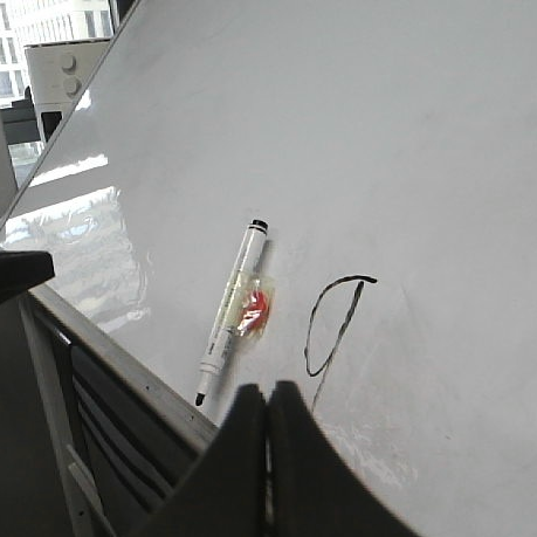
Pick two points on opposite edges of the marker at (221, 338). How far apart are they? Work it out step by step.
Physical size ≈ 13.7 cm
Opposite edges: (199, 404), (261, 220)
Size in the image = sqrt((261 - 199)^2 + (404 - 220)^2) = 194 px
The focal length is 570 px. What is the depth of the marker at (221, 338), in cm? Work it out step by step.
Depth = focal length * physical size / size in the image = 570 * 13.7 / 194 = 40.3 cm
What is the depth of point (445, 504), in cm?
26.5
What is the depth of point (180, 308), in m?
0.468
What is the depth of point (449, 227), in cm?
32.6
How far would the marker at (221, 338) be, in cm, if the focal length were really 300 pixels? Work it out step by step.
Depth = focal length * physical size / size in the image = 300 * 13.7 / 194 = 21.2 cm
